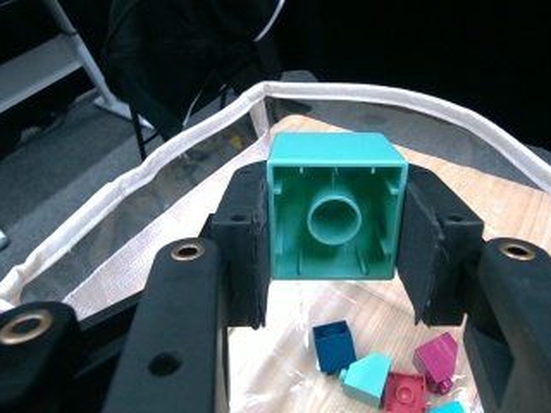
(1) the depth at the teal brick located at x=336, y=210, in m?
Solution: I'd say 0.112 metres.
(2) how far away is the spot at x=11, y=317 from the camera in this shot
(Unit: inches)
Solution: Close to 2.5 inches.
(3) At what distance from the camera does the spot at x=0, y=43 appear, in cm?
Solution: Approximately 166.3 centimetres.
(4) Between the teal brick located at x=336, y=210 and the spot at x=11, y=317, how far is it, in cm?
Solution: It's about 8.0 centimetres.
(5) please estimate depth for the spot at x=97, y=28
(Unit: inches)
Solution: It's roughly 71.3 inches from the lens.
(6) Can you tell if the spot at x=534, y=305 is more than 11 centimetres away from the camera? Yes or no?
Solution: no
